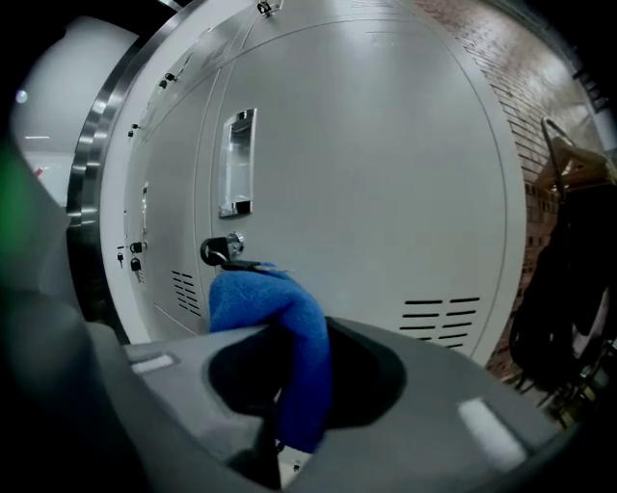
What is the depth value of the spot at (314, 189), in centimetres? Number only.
10.0
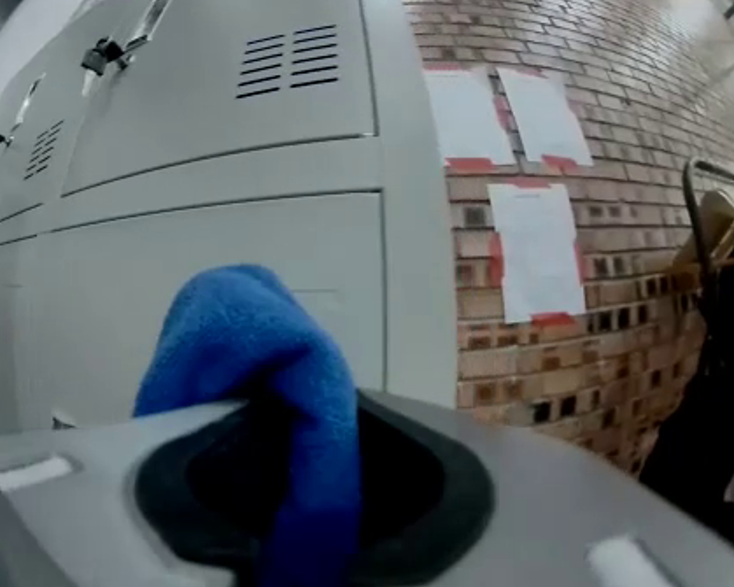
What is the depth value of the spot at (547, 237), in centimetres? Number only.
55.9
